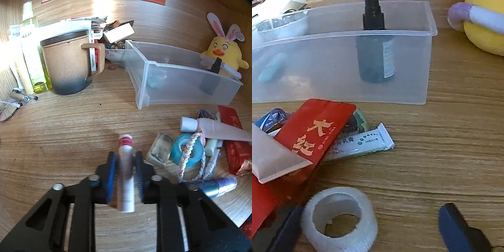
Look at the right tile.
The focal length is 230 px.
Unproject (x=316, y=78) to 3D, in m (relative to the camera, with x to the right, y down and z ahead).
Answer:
(-0.059, -0.047, 0.209)

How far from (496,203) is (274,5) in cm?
43.2

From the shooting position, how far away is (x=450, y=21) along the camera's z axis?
31.5 cm

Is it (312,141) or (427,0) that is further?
(427,0)

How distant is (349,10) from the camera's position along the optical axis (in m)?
0.298

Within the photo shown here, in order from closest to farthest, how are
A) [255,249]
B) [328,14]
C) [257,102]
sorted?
[255,249]
[257,102]
[328,14]

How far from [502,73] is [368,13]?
0.183 m

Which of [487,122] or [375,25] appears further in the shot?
[375,25]

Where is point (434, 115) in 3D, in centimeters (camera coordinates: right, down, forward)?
(5.1, -1.0, 20.0)

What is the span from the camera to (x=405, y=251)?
11.1cm

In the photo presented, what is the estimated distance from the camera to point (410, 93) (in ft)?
0.678

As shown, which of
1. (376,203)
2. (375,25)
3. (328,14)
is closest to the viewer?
(376,203)

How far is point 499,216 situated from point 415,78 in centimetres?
13.0

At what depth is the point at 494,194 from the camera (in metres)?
0.133

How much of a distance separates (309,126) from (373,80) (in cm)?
7.4

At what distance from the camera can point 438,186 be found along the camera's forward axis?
0.143m

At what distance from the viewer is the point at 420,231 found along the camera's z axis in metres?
0.120

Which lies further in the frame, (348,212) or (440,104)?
(440,104)

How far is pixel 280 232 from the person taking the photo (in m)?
0.077

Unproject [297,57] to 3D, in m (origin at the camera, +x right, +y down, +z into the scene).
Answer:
(-0.073, -0.065, 0.193)

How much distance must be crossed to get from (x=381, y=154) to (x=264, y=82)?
5.99 inches

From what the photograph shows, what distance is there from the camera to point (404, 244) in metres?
0.115

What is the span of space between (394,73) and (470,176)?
10.7 cm
